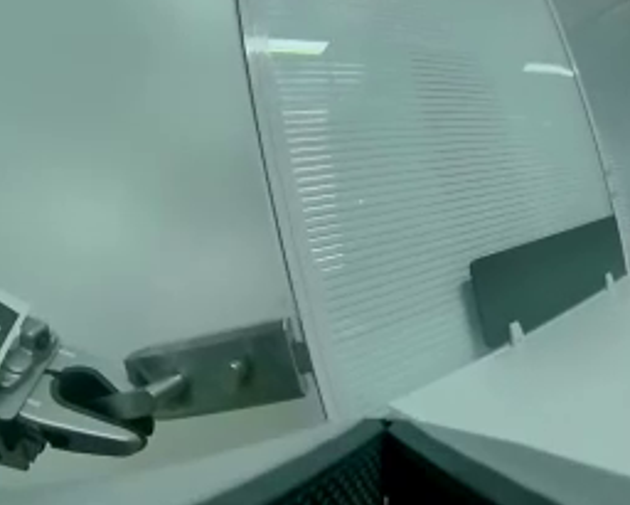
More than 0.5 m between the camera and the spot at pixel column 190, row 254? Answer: Yes
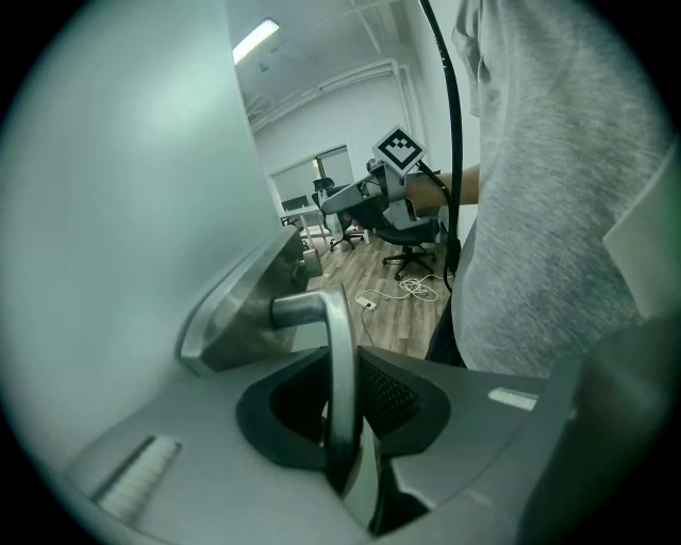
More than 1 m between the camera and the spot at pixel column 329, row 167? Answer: Yes
